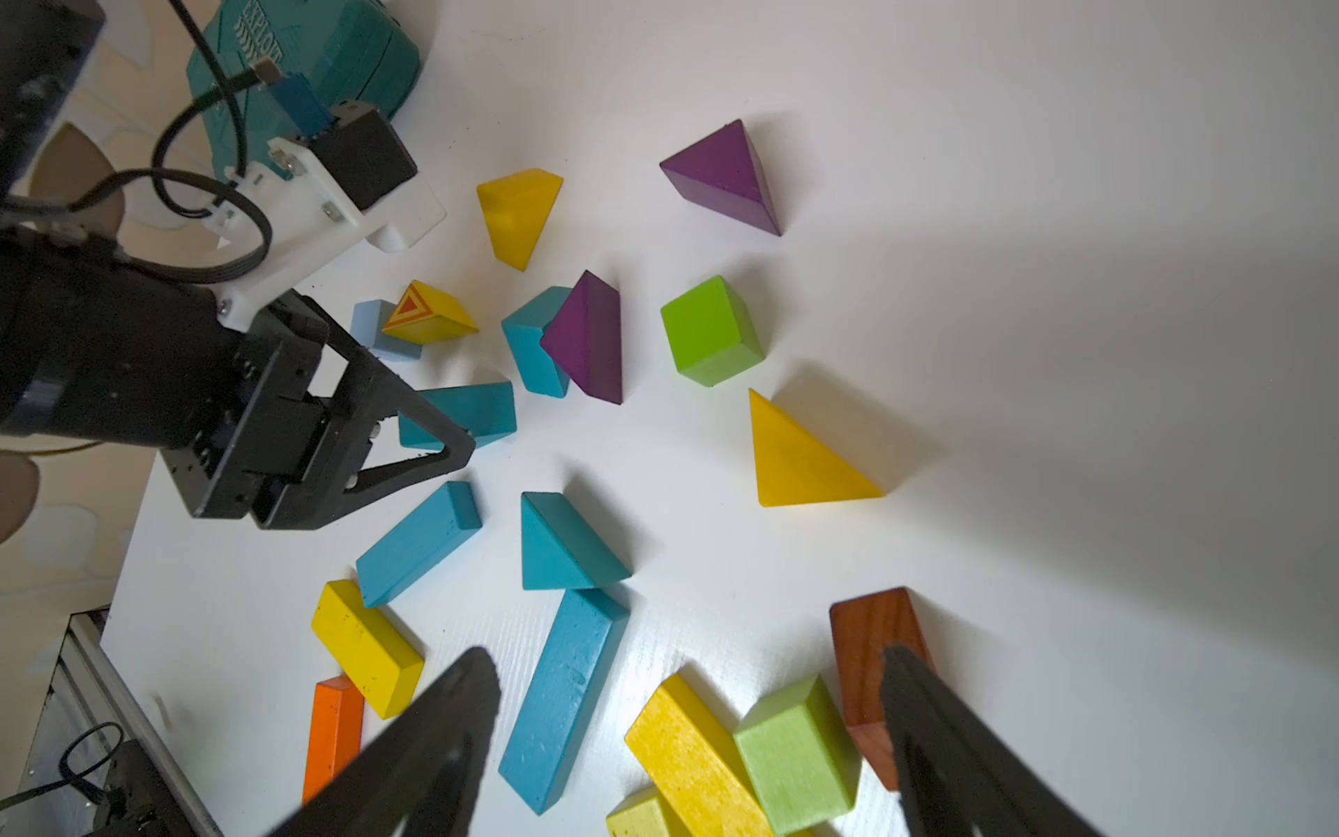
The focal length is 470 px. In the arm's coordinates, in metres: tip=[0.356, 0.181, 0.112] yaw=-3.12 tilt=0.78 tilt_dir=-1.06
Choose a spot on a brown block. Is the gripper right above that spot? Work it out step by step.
Brown block: at (865, 651)
Spot straight below the gripper: (792, 599)
Gap right in the image: about 0.027 m
Gap up in the image: about -0.012 m
Image right, in the arm's axes = (cos(yaw), sin(yaw)) = (cos(-3.12), sin(-3.12)) = (-1.000, -0.022)
Image up, in the arm's axes = (-sin(yaw), cos(yaw)) = (0.022, -1.000)
Move = gap right * image right + gap up * image up = 0.027 * (-1.000, -0.022) + (-0.012) * (0.022, -1.000) = (-0.027, 0.011) m
Target = tip + move = (0.356, 0.181) + (-0.027, 0.011) = (0.329, 0.192) m
Distance to move = sqrt((-0.027)^2 + 0.011^2) = 0.029 m
Lined up (within 0.02 m)? 0.029 >= 0.02, so no
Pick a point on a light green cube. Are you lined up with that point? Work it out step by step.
Light green cube: at (796, 755)
Spot straight below the gripper: (792, 599)
Gap right in the image: about 0.005 m
Gap up in the image: about -0.041 m
Image right, in the arm's axes = (cos(yaw), sin(yaw)) = (cos(-3.12), sin(-3.12)) = (-1.000, -0.022)
Image up, in the arm's axes = (-sin(yaw), cos(yaw)) = (0.022, -1.000)
Move = gap right * image right + gap up * image up = 0.005 * (-1.000, -0.022) + (-0.041) * (0.022, -1.000) = (-0.006, 0.041) m
Target = tip + move = (0.356, 0.181) + (-0.006, 0.041) = (0.350, 0.222) m
Distance to move = sqrt((-0.006)^2 + 0.041^2) = 0.041 m
Lined up (within 0.02 m)? 0.041 >= 0.02, so no
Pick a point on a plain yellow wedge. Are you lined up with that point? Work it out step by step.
Plain yellow wedge: at (803, 457)
Spot straight below the gripper: (792, 599)
Gap right in the image: about 0.011 m
Gap up in the image: about 0.050 m
Image right, in the arm's axes = (cos(yaw), sin(yaw)) = (cos(-3.12), sin(-3.12)) = (-1.000, -0.022)
Image up, in the arm's axes = (-sin(yaw), cos(yaw)) = (0.022, -1.000)
Move = gap right * image right + gap up * image up = 0.011 * (-1.000, -0.022) + 0.050 * (0.022, -1.000) = (-0.010, -0.050) m
Target = tip + move = (0.356, 0.181) + (-0.010, -0.050) = (0.346, 0.131) m
Distance to move = sqrt((-0.010)^2 + (-0.050)^2) = 0.051 m
Lined up (within 0.02 m)? 0.051 >= 0.02, so no
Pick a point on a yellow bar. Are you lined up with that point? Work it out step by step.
Yellow bar: at (688, 755)
Spot straight below the gripper: (792, 599)
Gap right in the image: about -0.041 m
Gap up in the image: about -0.055 m
Image right, in the arm's axes = (cos(yaw), sin(yaw)) = (cos(-3.12), sin(-3.12)) = (-1.000, -0.022)
Image up, in the arm's axes = (-sin(yaw), cos(yaw)) = (0.022, -1.000)
Move = gap right * image right + gap up * image up = -0.041 * (-1.000, -0.022) + (-0.055) * (0.022, -1.000) = (0.040, 0.056) m
Target = tip + move = (0.356, 0.181) + (0.040, 0.056) = (0.396, 0.237) m
Distance to move = sqrt(0.040^2 + 0.056^2) = 0.069 m
Lined up (within 0.02 m)? 0.069 >= 0.02, so no
